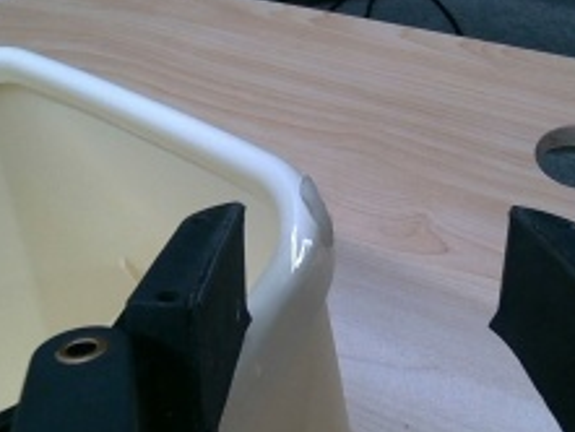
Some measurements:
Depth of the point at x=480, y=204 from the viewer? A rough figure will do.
Approx. 12 in.
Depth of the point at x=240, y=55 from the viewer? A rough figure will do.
Approx. 17 in.
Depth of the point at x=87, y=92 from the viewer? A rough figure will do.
Approx. 7 in.
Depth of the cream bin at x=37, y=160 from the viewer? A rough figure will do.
Approx. 9 in.
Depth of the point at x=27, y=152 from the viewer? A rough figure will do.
Approx. 9 in.
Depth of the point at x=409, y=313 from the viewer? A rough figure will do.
Approx. 11 in.
